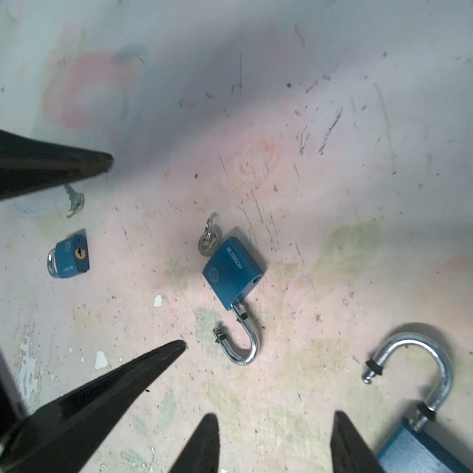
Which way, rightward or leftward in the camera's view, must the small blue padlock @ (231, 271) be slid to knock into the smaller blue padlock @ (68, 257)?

Leftward.

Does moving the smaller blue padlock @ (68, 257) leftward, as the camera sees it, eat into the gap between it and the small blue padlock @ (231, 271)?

No.

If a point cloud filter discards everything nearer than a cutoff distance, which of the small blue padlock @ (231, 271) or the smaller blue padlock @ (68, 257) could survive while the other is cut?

The smaller blue padlock.

